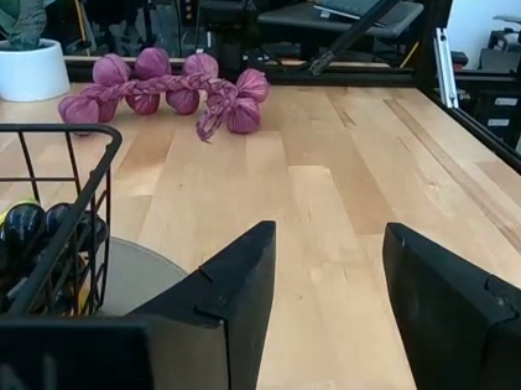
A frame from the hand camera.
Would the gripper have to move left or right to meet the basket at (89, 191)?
left
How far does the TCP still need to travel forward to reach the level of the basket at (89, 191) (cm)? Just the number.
7.4
